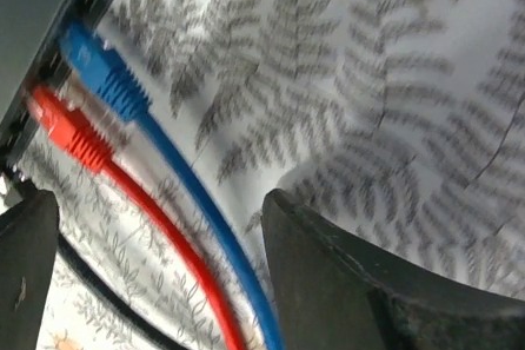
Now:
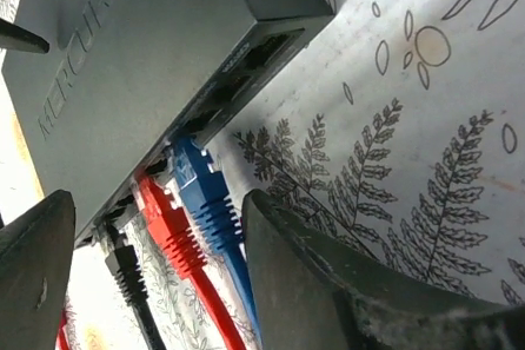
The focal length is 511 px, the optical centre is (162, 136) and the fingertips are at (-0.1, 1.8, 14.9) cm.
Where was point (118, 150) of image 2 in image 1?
[6, 62]
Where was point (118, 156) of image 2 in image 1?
[7, 68]
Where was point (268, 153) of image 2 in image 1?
[143, 15]
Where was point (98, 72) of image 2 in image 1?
out of view
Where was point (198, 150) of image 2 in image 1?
[88, 34]
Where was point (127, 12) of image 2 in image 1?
out of view
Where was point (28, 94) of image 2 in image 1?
out of view
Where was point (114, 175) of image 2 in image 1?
[2, 96]
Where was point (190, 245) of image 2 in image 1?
[96, 138]
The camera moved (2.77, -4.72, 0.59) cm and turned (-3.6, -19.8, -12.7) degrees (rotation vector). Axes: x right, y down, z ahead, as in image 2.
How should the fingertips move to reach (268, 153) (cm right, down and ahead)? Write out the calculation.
Same point in image 1: (143, 15)
Lens distortion: small
Corrected for the turn = (143, 15) rotated by (3.6, 19.8, 12.7) degrees = (359, -8)
Parallax in y = -8 - 153 = -161 px
Pixels from centre = -8 - 136 = -144 px
Depth = (focal length × move down - pixels from centre × move ahead) / parallax = (511 × (-4.72) - (-144) × 0.59) / (-161) = (-2411.92 - (-84.96)) / (-161) = -2326.96 / (-161) = 14.5 cm
Right of the camera = (x - centre x) × depth / focal length = (268 - 162) × 14.5 / 511 = 3.0 cm
Down from the camera = (y - centre y) × depth / focal length = (153 - 136) × 14.5 / 511 = 0.5 cm
From the fingertips = (right, down, depth) - fingertips = (3.0, 0.5, 14.5) - (-0.1, 1.8, 14.9) = (3.1, -1.3, -0.4) cm
Between the fingers? maybe
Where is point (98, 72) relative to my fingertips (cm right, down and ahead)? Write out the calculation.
Same point in image 1: out of view, so can't triangulate
Depth ≈ 16.7 cm
Right of the camera = (x - centre x) × depth / focal length = (98 - 162) × 16.7 / 511 = -2.1 cm
Down from the camera = (y - centre y) × depth / focal length = (72 - 136) × 16.7 / 511 = -2.1 cm
From the fingertips = (right, down, depth) - fingertips = (-2.1, -2.1, 16.7) - (-0.1, 1.8, 14.9) = (-2.0, -3.9, 1.8) cm
Between the fingers? no
